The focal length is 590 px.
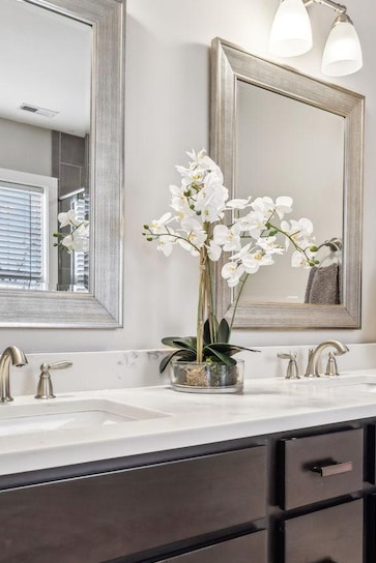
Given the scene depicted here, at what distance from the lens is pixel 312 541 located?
1.18 metres

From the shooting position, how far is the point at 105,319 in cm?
153

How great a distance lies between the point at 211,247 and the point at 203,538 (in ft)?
2.53

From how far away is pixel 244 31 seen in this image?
1.95 metres

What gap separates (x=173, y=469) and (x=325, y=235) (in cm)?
140

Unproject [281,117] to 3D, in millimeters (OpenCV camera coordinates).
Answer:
(305, -539, 2022)

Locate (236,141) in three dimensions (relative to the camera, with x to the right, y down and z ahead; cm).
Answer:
(15, -43, 187)

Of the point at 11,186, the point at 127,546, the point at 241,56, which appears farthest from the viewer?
the point at 241,56

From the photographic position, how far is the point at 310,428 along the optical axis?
121 cm

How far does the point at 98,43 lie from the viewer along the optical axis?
1568 mm

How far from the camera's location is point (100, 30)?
1573 millimetres

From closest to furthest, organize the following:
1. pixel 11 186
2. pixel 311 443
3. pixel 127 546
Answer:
pixel 127 546 < pixel 311 443 < pixel 11 186

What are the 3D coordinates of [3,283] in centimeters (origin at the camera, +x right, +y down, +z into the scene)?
(-44, 0, 139)

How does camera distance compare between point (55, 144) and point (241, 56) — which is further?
point (241, 56)

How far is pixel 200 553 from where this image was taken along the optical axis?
38.5 inches

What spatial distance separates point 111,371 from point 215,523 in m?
0.59

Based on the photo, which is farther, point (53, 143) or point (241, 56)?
point (241, 56)

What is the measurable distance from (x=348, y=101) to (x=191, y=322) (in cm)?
110

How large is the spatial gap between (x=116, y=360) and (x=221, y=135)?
0.77 metres

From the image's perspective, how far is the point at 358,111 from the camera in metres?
2.30

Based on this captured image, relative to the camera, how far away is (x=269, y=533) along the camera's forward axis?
112 centimetres

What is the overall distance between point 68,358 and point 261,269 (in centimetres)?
76

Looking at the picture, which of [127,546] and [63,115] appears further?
[63,115]
